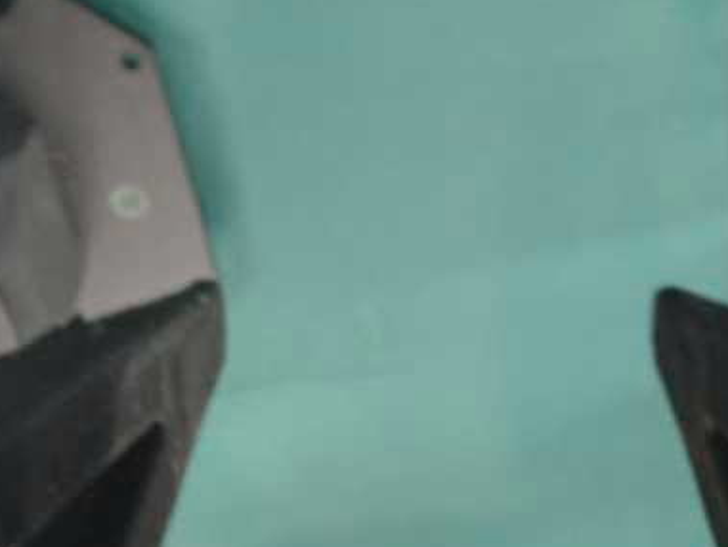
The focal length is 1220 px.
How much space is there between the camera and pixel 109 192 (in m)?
0.395

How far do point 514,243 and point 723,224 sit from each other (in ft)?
0.248

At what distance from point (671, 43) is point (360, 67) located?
0.104m

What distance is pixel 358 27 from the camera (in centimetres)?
39.4

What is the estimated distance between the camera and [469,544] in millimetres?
492

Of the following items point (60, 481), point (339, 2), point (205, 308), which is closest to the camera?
point (60, 481)

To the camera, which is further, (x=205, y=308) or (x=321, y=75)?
(x=321, y=75)

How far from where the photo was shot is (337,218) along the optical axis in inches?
16.69

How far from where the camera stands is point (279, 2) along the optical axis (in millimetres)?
390

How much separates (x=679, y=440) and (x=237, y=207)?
196 mm

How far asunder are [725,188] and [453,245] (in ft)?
0.322

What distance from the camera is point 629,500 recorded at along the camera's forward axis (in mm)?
486

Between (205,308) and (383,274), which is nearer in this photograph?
(205,308)

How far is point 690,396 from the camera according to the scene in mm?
145

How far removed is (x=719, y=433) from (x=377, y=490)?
1.142ft

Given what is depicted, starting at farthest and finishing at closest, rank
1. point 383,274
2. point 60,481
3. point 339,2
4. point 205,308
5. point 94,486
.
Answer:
point 383,274
point 339,2
point 205,308
point 94,486
point 60,481

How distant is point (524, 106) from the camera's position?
40.9 cm

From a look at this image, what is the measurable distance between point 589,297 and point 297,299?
0.106 meters

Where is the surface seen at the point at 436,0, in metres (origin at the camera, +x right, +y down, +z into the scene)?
(0.024, -0.088, 0.392)

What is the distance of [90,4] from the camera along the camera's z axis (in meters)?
0.387

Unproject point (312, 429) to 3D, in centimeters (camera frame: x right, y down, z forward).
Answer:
(-1.9, 5.8, 46.3)

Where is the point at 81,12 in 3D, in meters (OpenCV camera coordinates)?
(-0.086, -0.080, 0.377)

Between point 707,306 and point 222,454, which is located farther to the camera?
point 222,454
